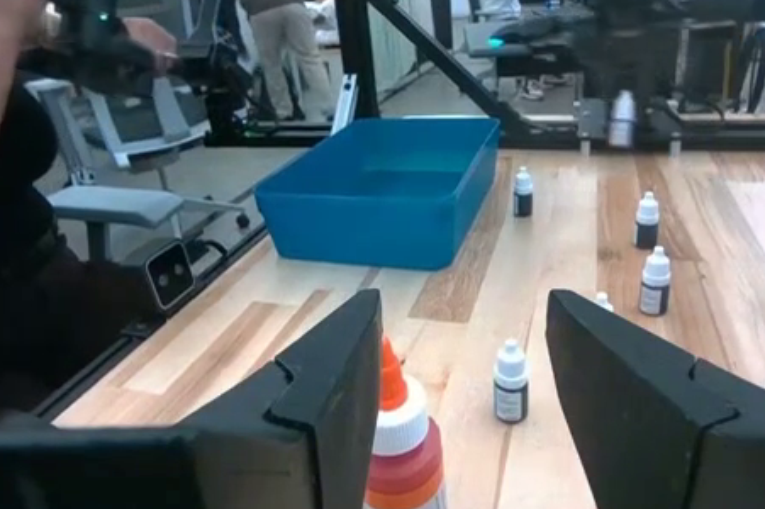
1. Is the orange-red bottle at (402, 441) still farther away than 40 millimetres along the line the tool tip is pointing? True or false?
true
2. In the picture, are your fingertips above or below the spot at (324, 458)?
above
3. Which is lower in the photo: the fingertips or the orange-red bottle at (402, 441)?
the orange-red bottle at (402, 441)
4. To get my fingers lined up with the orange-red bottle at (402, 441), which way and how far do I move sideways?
13 millimetres to the left
